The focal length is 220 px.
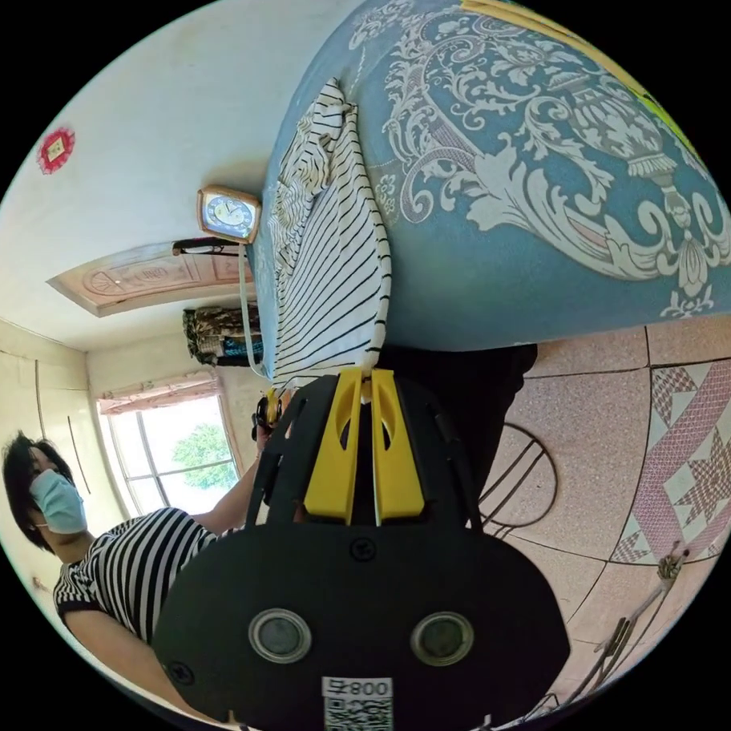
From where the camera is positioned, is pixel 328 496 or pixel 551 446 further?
pixel 551 446

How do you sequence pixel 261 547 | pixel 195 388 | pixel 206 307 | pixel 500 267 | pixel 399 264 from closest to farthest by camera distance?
pixel 261 547 → pixel 500 267 → pixel 399 264 → pixel 206 307 → pixel 195 388

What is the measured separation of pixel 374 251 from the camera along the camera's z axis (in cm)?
26.5

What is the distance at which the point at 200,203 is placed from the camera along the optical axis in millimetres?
905

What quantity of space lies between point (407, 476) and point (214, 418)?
13.690 ft

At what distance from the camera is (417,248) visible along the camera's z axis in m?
0.215

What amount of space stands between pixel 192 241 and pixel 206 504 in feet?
14.013

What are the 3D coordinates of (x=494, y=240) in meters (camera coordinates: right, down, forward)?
(0.100, -0.099, 0.144)

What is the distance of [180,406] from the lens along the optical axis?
116.12 inches

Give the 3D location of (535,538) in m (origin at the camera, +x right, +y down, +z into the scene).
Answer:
(0.716, 0.707, 0.592)

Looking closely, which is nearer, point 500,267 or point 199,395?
point 500,267

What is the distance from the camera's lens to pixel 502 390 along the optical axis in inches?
15.36

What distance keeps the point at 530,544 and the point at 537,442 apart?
50.2 cm

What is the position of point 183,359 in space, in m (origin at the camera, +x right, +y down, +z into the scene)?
(-2.883, -0.129, 2.880)

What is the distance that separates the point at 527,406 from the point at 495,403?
440 millimetres

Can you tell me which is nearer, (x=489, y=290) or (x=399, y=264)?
(x=489, y=290)

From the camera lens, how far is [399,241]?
0.770ft

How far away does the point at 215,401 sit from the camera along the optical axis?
324.1 centimetres

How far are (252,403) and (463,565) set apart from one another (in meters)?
3.921

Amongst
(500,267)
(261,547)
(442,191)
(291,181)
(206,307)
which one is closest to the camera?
(261,547)

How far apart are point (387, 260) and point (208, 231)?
163.9 cm

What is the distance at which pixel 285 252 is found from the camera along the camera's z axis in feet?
2.075

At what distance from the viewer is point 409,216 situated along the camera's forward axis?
215 millimetres
